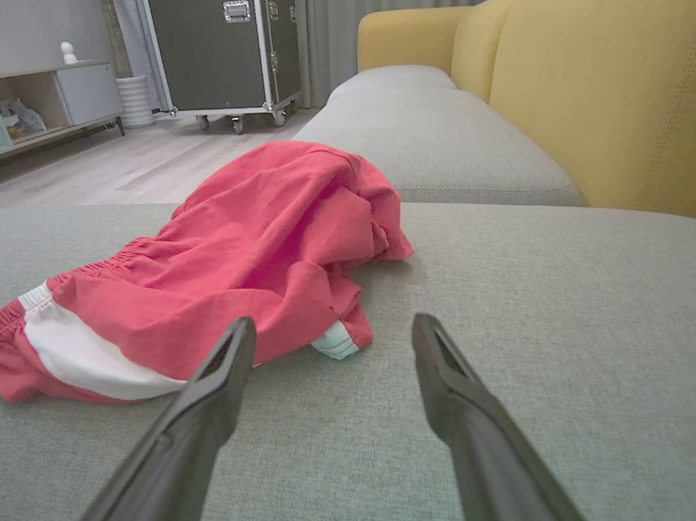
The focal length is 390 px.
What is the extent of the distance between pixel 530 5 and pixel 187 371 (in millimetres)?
1335

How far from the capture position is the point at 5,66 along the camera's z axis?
2.218 meters

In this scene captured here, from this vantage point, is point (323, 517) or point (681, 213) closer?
point (323, 517)

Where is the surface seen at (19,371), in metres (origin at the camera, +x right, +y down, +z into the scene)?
(-0.187, 0.063, 0.201)

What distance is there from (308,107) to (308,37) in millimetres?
533

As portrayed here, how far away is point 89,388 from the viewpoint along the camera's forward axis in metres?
0.184

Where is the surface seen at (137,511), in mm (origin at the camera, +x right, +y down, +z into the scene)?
(-35, 42, 58)

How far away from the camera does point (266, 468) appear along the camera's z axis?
0.540ft

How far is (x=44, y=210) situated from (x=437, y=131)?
2.253 feet

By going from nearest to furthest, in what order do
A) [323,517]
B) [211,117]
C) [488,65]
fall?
[323,517] → [488,65] → [211,117]

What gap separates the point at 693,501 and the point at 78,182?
2325mm

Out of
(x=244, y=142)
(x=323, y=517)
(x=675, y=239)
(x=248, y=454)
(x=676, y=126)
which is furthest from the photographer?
(x=244, y=142)

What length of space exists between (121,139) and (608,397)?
10.362 ft

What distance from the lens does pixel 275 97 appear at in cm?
259.9

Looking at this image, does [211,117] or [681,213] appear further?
[211,117]

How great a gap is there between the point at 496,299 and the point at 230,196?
0.196 metres

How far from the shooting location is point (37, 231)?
399mm

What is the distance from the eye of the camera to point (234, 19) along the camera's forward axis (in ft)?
7.679

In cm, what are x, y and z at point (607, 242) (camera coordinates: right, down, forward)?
(22.9, -1.6, 35.1)

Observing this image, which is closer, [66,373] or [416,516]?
[416,516]

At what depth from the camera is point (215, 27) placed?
236.6 centimetres

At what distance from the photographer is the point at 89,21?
2847 millimetres

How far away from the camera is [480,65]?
1587 mm
